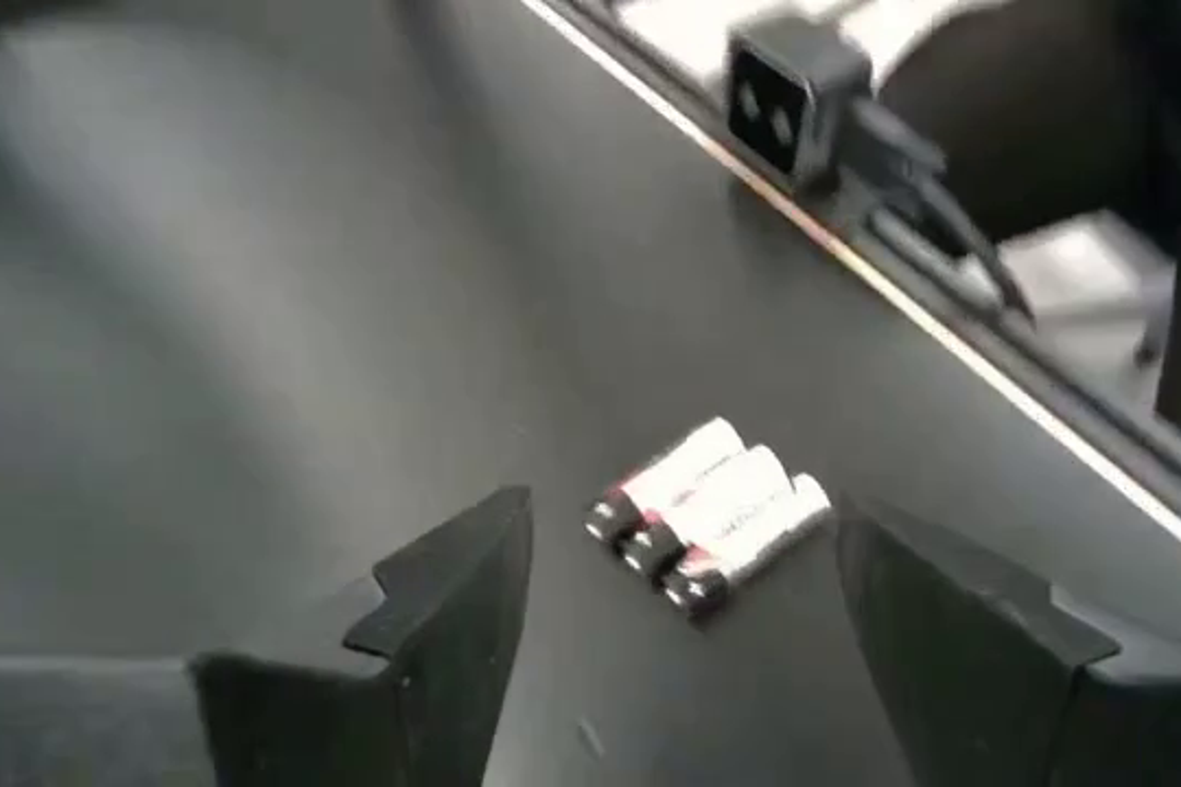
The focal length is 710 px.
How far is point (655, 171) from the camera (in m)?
0.300
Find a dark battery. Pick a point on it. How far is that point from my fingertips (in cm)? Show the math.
Where the fingertips would meet: pixel (689, 525), depth ≈ 11.0 cm
Dark battery: pixel (744, 482), depth ≈ 21.9 cm
Ahead = object depth - fingertip depth = 21.9 - 11.0 = 10.9 cm
Right of the fingertips ≈ 2.7 cm
Down from the fingertips ≈ 0.6 cm
Distance = sqrt(ahead^2 + right^2 + down^2) = sqrt(10.9^2 + 2.7^2 + 0.6^2) = 11.2 cm
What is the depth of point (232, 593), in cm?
22.5
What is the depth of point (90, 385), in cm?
28.0
